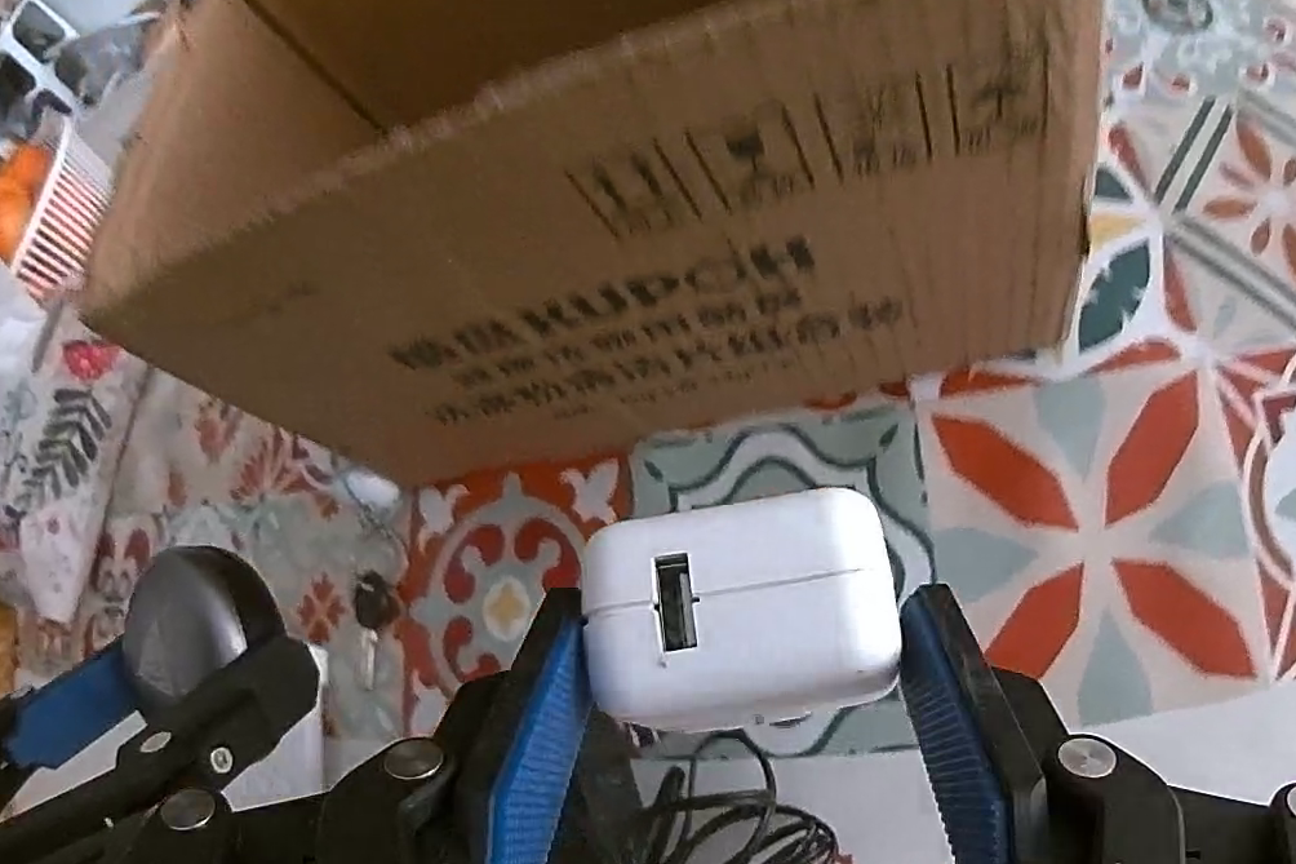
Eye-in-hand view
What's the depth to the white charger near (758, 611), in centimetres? 10.5 centimetres
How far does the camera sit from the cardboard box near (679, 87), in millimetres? 111 millimetres
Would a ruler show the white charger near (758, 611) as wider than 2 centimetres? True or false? true
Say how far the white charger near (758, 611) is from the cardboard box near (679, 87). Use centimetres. 7.6 centimetres
